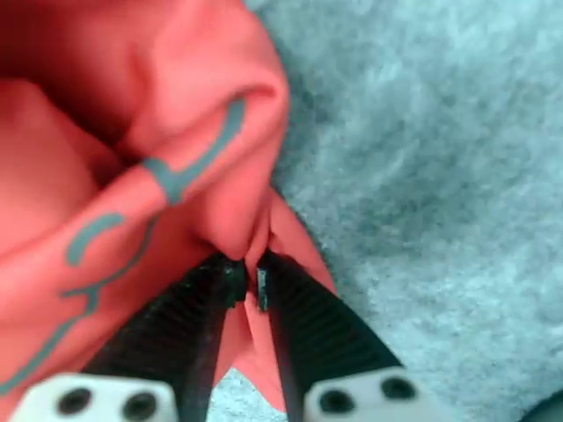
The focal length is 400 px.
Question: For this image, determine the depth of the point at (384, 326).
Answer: 13.9 cm.

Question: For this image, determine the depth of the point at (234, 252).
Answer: 12.2 cm.

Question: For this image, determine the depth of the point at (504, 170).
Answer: 9.1 cm.

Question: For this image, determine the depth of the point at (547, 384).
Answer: 16.0 cm.

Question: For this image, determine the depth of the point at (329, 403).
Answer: 7.6 cm.

